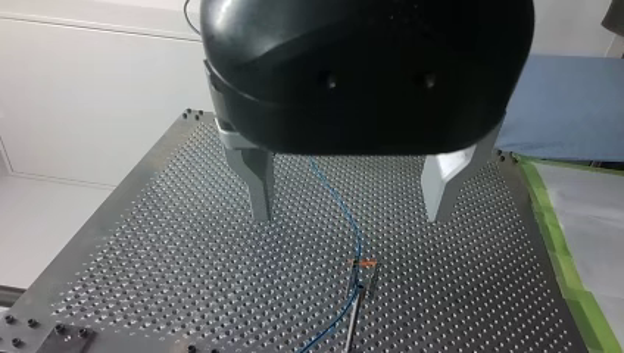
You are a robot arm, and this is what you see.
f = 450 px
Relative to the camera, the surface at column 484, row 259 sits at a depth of 0.76 meters.
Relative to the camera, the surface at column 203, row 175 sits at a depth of 0.90 meters.
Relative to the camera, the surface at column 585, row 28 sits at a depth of 1.50 meters.
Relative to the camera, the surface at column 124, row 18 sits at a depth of 1.57 meters.
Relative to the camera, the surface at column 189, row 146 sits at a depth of 0.99 meters.
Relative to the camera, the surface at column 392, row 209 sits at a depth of 0.86 meters.
